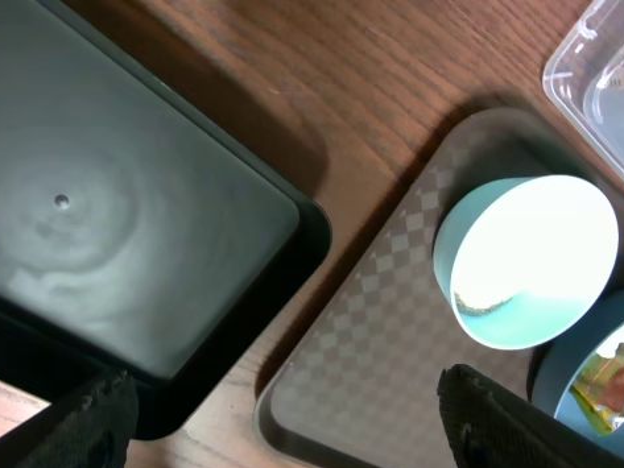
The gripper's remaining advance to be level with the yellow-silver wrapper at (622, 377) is 17.4 centimetres.
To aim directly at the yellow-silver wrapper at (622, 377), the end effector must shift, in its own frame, down.
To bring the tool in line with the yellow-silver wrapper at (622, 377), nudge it right.
